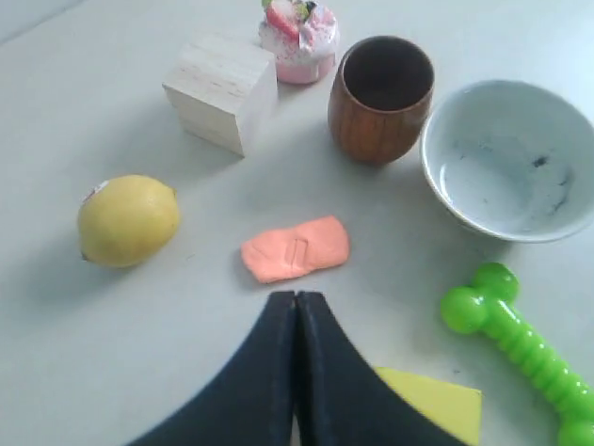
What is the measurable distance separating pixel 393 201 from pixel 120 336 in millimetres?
224

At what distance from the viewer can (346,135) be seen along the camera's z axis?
1.096 feet

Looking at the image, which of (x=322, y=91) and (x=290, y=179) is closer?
(x=290, y=179)

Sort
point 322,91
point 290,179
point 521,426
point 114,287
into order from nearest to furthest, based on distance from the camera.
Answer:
point 521,426, point 114,287, point 290,179, point 322,91

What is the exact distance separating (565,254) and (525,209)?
0.043 meters

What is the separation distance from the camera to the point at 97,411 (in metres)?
0.312

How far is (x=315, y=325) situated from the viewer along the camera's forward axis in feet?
0.318

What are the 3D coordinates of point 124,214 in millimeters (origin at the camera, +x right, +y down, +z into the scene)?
(-112, -6, 302)

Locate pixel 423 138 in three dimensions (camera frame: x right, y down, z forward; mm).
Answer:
(88, -59, 321)

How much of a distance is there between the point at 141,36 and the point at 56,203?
0.571 ft

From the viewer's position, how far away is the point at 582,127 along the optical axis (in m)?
0.332

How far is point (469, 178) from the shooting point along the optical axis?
0.365 m

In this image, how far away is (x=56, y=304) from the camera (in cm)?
33.7

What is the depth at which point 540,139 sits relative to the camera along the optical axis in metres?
0.357

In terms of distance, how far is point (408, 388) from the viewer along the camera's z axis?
26.0 cm

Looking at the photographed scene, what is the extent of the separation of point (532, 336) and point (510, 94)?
0.174 meters

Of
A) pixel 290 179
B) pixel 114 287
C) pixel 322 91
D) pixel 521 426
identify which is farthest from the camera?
pixel 322 91

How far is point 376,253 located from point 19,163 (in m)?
0.295

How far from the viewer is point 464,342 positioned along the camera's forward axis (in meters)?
0.327

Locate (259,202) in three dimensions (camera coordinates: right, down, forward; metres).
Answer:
(-0.030, -0.016, 0.364)

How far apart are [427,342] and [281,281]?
0.110m

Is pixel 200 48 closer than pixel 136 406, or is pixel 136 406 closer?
pixel 136 406
